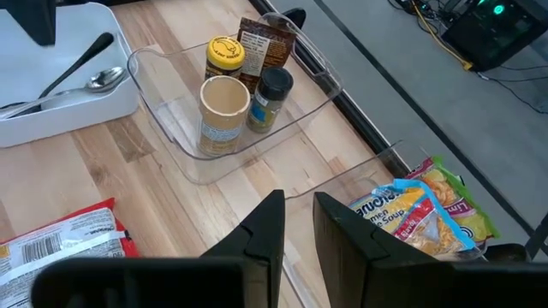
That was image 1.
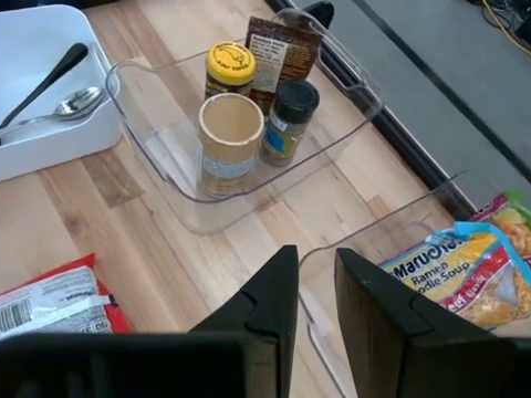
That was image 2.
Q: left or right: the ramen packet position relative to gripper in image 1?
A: Right.
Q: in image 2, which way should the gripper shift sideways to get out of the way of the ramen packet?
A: Left.
